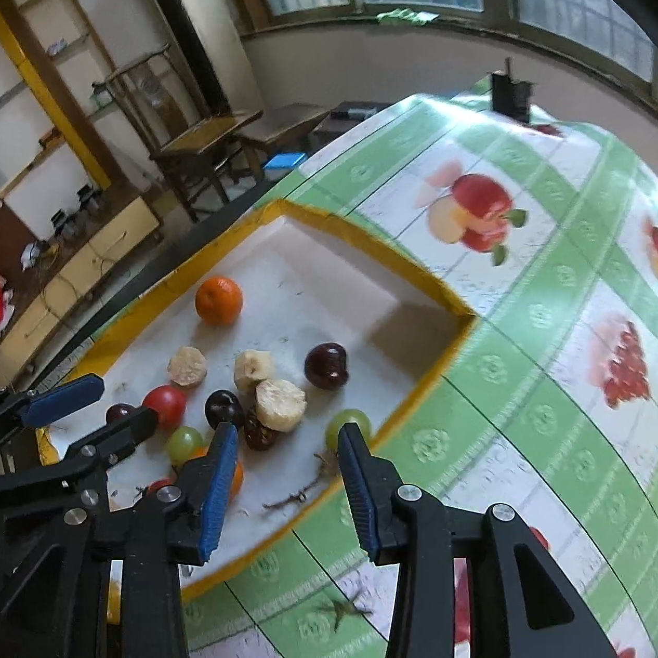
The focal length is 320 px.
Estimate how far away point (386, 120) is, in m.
0.266
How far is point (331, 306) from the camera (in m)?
0.230
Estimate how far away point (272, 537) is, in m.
0.136
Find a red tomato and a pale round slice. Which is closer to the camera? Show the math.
Red tomato: pixel (165, 400), depth ≈ 20.9 cm
Pale round slice: pixel (280, 403), depth ≈ 18.4 cm
Compare the depths: 18.4 < 20.9
Answer: pale round slice
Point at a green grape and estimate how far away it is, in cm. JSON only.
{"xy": [185, 438], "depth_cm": 19.7}
